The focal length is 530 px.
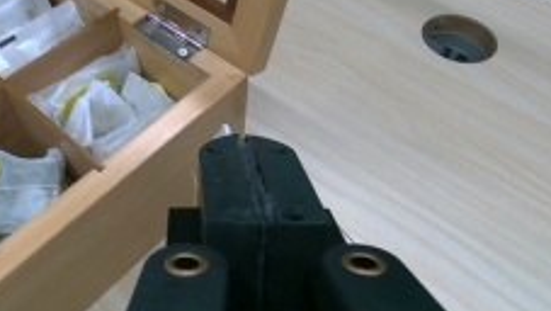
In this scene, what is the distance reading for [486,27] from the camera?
15.46 inches

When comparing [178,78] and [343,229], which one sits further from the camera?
[343,229]

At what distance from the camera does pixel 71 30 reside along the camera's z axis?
27.5 cm

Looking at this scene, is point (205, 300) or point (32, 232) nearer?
point (205, 300)

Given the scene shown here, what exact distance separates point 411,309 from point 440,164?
0.861 ft

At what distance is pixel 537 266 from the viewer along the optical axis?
0.929 ft

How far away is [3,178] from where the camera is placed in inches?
8.39

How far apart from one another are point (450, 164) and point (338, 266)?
0.260 meters

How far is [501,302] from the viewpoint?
269mm

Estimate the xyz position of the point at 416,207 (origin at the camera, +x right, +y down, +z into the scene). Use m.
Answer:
(0.074, 0.028, 0.298)

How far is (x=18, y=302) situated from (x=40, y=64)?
0.363ft

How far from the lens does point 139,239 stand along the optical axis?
9.75 inches

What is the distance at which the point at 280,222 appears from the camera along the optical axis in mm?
81

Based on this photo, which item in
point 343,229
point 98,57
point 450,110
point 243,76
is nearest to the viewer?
point 243,76

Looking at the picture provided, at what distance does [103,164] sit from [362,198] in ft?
0.492

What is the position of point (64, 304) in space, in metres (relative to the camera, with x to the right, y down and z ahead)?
(-0.093, 0.066, 0.222)

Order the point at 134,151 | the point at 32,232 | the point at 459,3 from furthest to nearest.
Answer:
1. the point at 459,3
2. the point at 134,151
3. the point at 32,232

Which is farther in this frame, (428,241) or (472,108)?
(472,108)

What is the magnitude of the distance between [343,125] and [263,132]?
0.049m

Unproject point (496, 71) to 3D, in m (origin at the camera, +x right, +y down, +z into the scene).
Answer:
(0.142, -0.055, 0.367)

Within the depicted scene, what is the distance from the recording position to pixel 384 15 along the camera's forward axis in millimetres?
392

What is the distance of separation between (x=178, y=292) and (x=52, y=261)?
15.1cm

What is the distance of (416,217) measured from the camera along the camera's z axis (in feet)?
0.967
